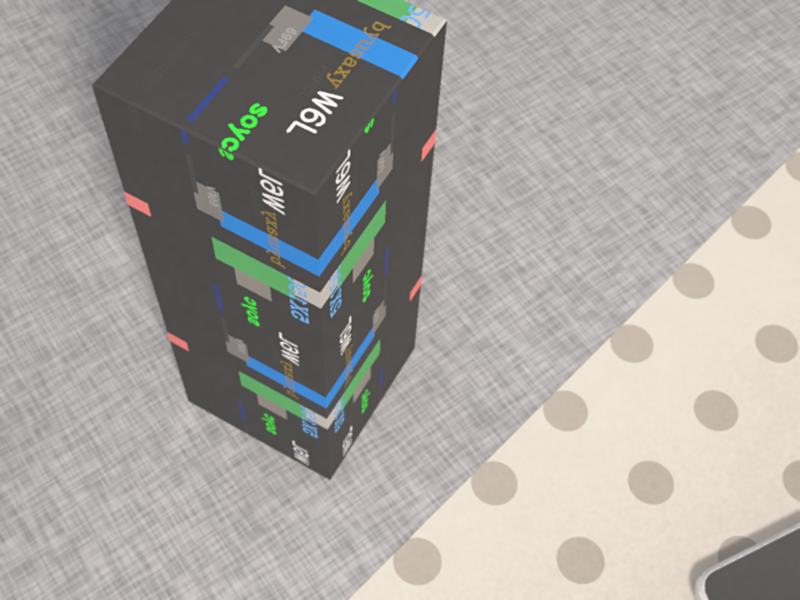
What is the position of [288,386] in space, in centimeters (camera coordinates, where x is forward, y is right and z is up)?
(40.1, -4.0, -3.1)

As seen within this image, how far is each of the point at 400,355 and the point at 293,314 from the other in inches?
5.03

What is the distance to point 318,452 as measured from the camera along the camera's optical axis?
1.443ft

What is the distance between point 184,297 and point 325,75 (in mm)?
115

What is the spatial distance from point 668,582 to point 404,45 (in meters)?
0.249

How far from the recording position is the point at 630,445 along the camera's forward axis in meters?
0.473

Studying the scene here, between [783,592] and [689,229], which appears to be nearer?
[783,592]

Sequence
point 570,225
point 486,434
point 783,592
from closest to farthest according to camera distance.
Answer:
1. point 783,592
2. point 486,434
3. point 570,225

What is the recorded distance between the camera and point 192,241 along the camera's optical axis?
346 mm

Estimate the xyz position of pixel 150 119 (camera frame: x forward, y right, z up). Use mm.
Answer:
(299, -67, 48)

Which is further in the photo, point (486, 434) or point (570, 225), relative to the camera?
point (570, 225)

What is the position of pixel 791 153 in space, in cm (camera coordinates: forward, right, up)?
(55.5, 19.5, 7.3)

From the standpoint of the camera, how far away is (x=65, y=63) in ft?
1.863

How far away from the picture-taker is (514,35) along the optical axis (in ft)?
1.929

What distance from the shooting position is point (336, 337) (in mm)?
367

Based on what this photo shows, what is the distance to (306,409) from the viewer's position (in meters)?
0.409

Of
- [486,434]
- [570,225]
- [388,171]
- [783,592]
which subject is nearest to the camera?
[388,171]

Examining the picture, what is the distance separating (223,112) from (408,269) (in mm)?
133

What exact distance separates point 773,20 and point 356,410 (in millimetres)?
331

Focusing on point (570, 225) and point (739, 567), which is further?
point (570, 225)

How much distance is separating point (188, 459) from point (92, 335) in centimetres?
7.4

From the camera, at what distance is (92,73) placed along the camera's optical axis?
22.25 inches

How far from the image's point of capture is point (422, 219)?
0.398 m
